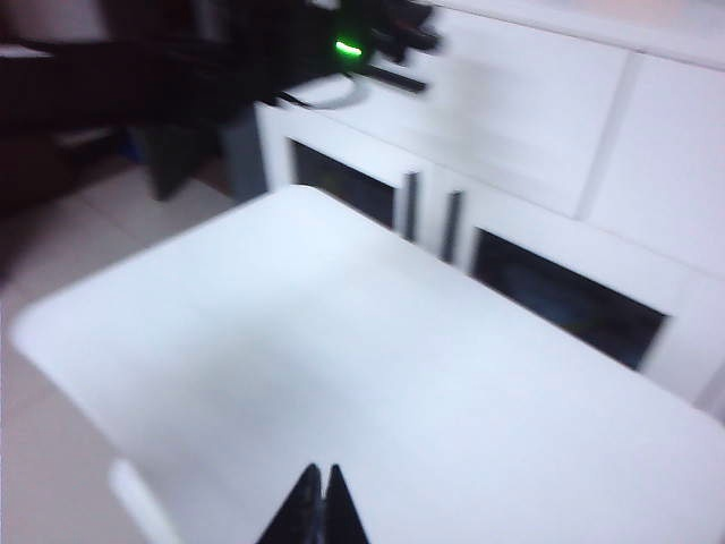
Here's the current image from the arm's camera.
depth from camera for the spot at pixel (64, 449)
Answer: It's roughly 1.393 m from the lens.
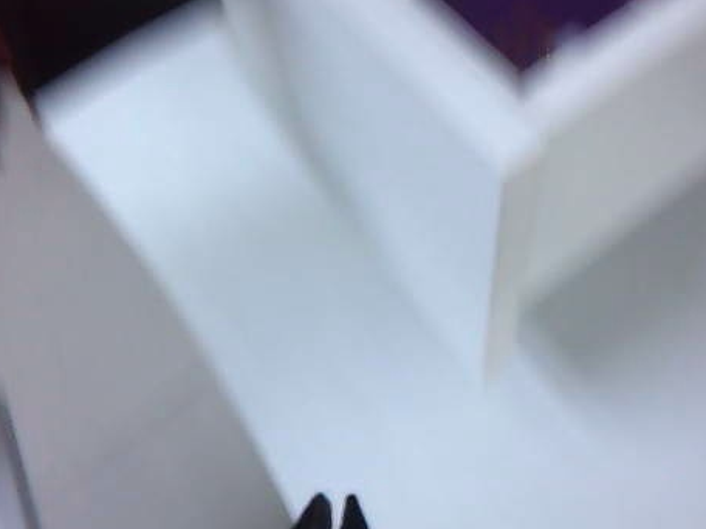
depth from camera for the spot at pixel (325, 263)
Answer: It's roughly 0.533 m from the lens.
